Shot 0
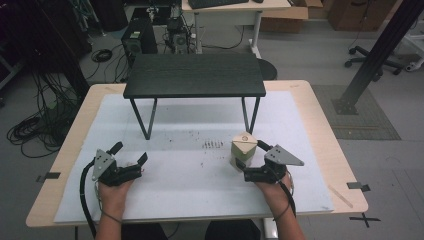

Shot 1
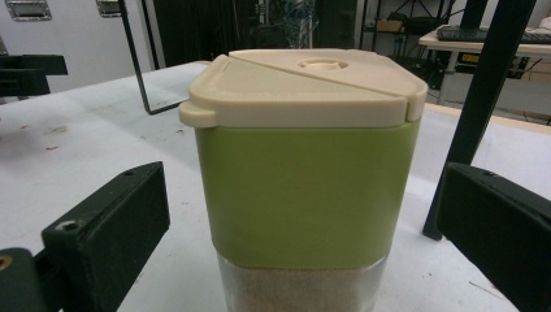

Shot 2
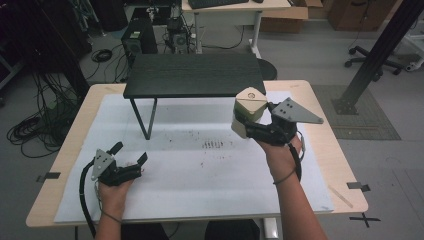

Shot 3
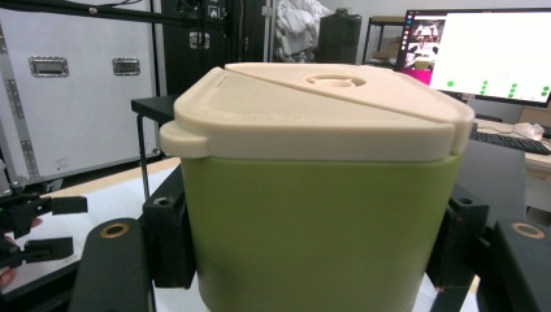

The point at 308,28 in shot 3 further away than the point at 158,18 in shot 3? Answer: yes
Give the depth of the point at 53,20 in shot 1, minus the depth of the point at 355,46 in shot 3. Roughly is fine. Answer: -35in
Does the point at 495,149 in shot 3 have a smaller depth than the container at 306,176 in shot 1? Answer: no
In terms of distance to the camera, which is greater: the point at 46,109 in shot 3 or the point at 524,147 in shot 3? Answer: the point at 46,109 in shot 3
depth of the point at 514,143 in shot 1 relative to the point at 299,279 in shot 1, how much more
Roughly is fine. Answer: about 8in
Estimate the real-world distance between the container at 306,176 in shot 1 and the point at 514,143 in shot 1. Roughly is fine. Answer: about 13in
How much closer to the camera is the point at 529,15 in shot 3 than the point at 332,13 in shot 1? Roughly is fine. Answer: 44in
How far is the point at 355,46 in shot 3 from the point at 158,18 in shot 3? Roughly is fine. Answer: about 68in
